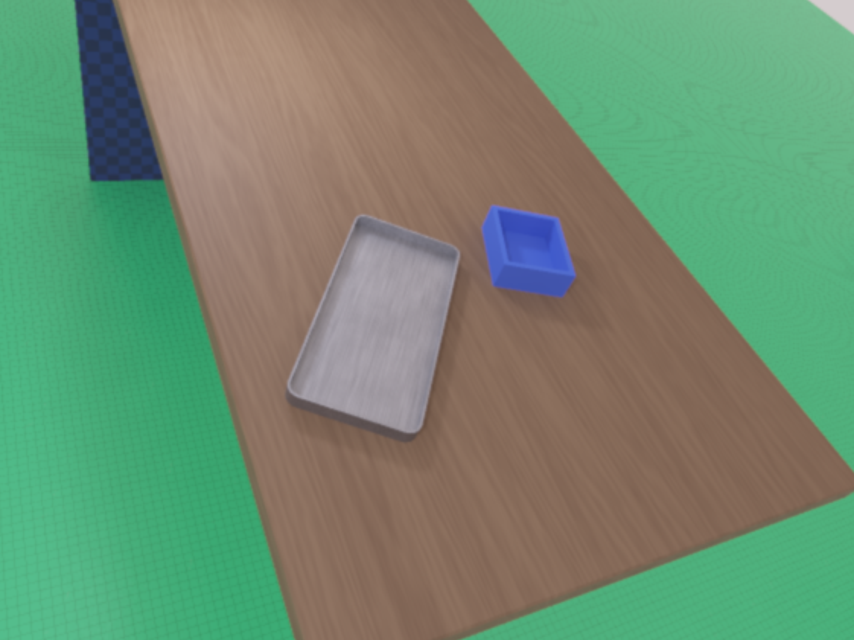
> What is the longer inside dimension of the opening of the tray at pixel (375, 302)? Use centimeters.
Approx. 24.4 centimeters
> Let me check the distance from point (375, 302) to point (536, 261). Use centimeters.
Approx. 20.8 centimeters
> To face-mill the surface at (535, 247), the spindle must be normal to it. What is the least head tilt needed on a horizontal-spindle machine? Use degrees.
Approx. 90°
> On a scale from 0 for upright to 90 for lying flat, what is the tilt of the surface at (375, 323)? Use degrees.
Approx. 90°
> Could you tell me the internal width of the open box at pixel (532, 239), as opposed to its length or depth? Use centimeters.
Approx. 6.9 centimeters
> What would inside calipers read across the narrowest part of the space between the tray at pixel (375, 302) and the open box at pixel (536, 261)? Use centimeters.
Approx. 3.9 centimeters
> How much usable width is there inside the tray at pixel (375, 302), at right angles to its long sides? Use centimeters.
Approx. 11.0 centimeters
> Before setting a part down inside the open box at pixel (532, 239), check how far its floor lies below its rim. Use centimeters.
Approx. 2.7 centimeters
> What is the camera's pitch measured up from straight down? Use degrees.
Approx. 46°
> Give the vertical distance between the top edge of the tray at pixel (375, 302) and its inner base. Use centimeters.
Approx. 1.3 centimeters
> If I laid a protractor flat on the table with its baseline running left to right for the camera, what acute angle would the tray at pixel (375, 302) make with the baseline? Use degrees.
Approx. 80°
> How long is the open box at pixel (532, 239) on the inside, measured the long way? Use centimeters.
Approx. 8.3 centimeters
